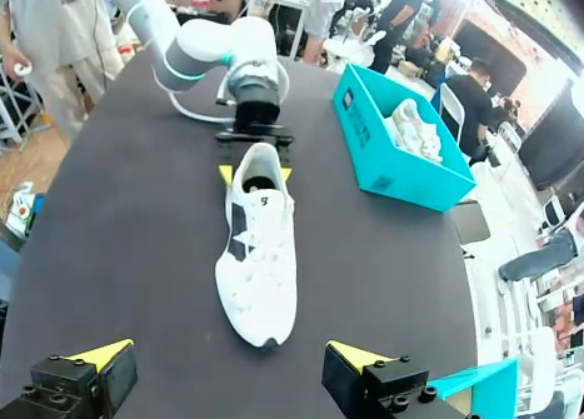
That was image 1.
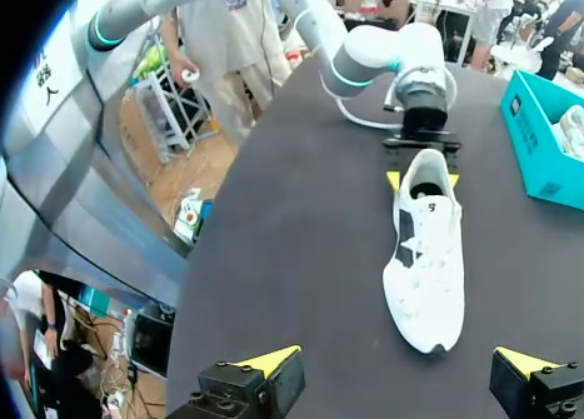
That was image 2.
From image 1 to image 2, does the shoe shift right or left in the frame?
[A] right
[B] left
A
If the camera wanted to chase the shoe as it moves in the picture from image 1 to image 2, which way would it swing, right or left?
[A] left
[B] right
B
